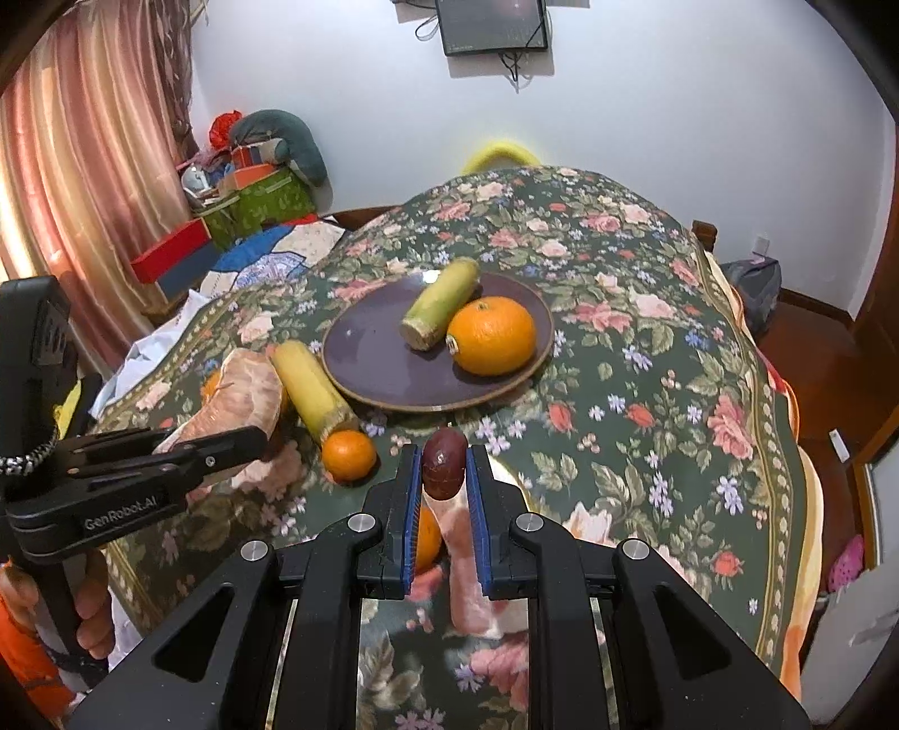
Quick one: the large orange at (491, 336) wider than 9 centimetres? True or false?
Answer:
false
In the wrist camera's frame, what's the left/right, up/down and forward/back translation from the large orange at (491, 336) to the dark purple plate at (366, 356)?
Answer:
left 9.5 centimetres / down 1.0 centimetres / forward 6.6 centimetres
